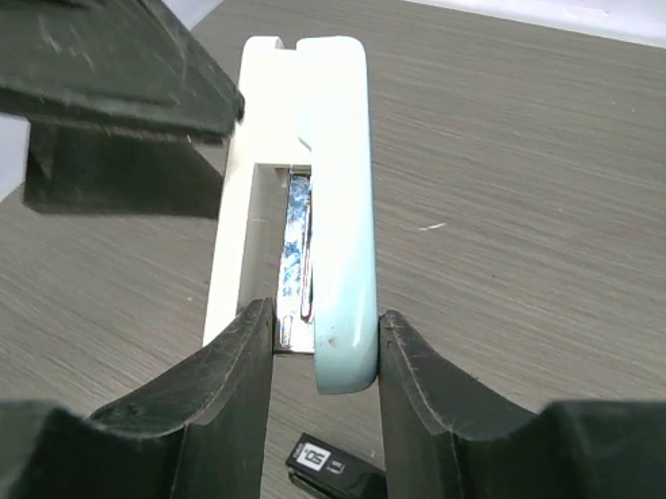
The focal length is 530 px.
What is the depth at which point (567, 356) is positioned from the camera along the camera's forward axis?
0.384 metres

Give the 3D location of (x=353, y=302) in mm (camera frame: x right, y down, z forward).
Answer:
(5, 13, 133)

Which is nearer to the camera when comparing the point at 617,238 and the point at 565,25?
the point at 617,238

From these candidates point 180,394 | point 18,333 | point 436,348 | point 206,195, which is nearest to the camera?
point 180,394

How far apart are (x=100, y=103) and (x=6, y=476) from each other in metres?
0.089

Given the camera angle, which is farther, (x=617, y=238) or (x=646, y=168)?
(x=646, y=168)

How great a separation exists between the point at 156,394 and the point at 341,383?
59 mm

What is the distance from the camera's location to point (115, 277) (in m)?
0.479

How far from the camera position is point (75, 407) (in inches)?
16.09

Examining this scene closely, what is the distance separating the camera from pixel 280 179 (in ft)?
0.515

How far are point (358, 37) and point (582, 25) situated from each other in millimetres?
264

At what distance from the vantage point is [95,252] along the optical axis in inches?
19.68

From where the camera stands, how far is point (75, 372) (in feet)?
1.402

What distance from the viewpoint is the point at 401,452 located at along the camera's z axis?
9.8 centimetres

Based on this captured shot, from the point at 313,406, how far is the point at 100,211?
240mm

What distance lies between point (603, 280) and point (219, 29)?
22.13 inches

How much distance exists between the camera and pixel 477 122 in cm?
53.9

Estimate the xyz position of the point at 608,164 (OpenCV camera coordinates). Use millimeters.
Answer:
(255, -79, 487)

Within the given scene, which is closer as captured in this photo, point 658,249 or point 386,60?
point 658,249

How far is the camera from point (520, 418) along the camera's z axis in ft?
0.242

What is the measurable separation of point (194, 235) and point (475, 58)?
0.371m

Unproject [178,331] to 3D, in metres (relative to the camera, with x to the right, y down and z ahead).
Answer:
(-0.128, 0.068, 0.438)

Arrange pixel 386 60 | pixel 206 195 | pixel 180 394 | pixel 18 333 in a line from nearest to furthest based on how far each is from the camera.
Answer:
pixel 180 394, pixel 206 195, pixel 18 333, pixel 386 60
